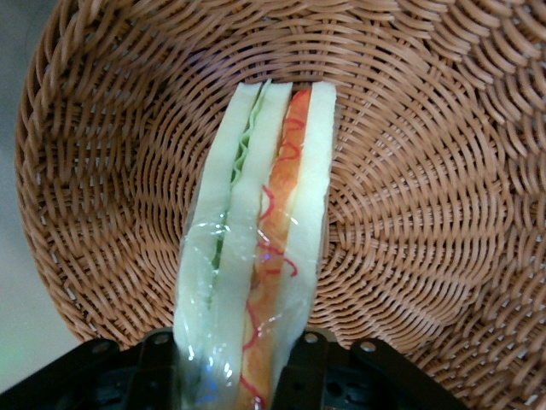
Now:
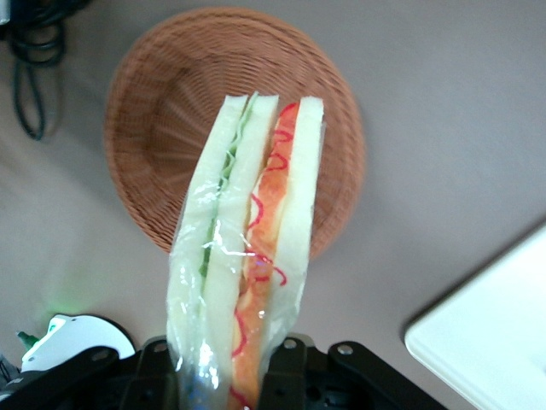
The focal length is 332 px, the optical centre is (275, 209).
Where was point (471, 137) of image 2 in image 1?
out of view
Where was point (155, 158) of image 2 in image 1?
[132, 201]
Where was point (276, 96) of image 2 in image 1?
moved
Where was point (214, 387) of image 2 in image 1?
moved
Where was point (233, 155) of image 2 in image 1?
moved
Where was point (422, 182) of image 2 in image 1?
out of view
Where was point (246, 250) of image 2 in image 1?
moved
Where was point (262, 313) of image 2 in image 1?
moved
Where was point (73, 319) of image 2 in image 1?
out of view
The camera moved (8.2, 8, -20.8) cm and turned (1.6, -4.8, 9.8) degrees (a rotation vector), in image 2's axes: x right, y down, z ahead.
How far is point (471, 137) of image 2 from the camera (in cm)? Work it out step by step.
Match in image 1: out of view, so can't triangulate
Depth ≈ 35.3 cm
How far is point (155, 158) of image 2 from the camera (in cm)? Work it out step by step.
Match in image 1: (132, 201)
Lens distortion: small
Corrected for the turn = (132, 201) rotated by (-1.6, 4.8, -9.8) degrees = (165, 232)
Parallax in y = 232 − 158 = 74 px
Pixels from centre = 232 − 209 = 23 px
Depth = (focal length × move down − pixels from centre × move ahead) ÷ parallax = (332 × 8 − 23 × (-20.8)) ÷ 74 = (2656 − (-478.4)) ÷ 74 = 3134.4 ÷ 74 = 42.4 cm
